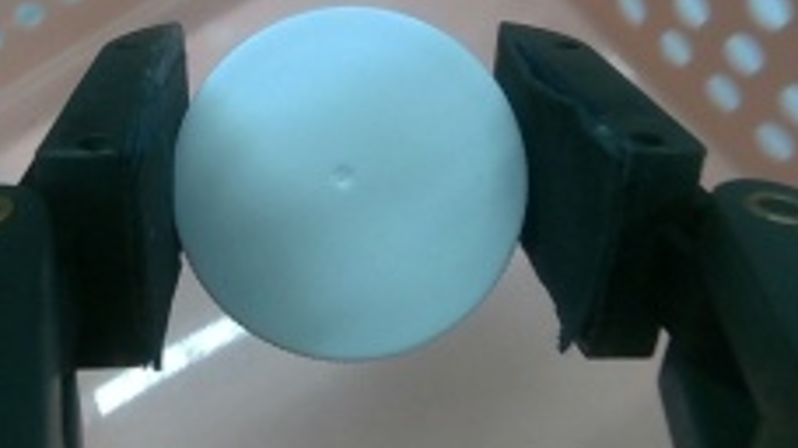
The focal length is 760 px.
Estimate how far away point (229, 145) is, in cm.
9.2
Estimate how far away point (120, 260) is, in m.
0.081
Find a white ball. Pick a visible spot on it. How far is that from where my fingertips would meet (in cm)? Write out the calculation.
Where the fingertips would meet: at (335, 104), depth ≈ 10.8 cm
White ball: at (348, 183), depth ≈ 8.8 cm
Ahead = object depth - fingertip depth = 8.8 - 10.8 = -2.0 cm
Right of the fingertips ≈ 0.1 cm
Down from the fingertips ≈ 1.0 cm
Straight-line distance = √(ahead² + right² + down²) = √((-2.0)² + 0.1² + 1.0²) = 2.2 cm
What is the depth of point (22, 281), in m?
0.066
